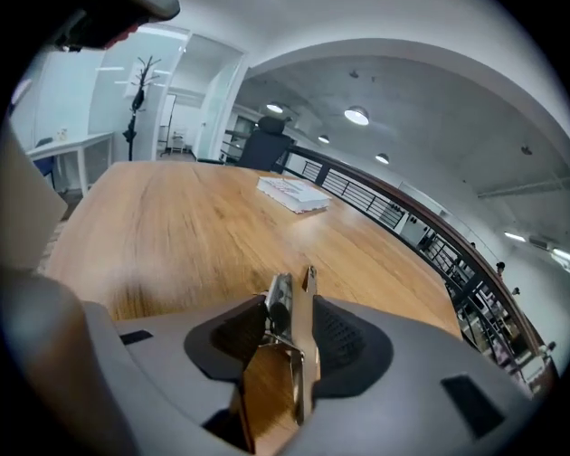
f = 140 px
Between the spot at (187, 189) and the spot at (173, 293), the lens is nearest to the spot at (173, 293).
In camera coordinates, the spot at (388, 269) has a depth of 292mm.
Relative to the camera, the spot at (185, 226) sits at a depth of 190mm.
By my estimate, the spot at (165, 257) is 137mm from the camera.
From where the picture was taken, the spot at (227, 287) is about 140mm away.
By my estimate, the spot at (278, 212) is 337mm from the camera.
The real-world distance between the spot at (187, 189) and the spot at (185, 226) is approximately 151mm.
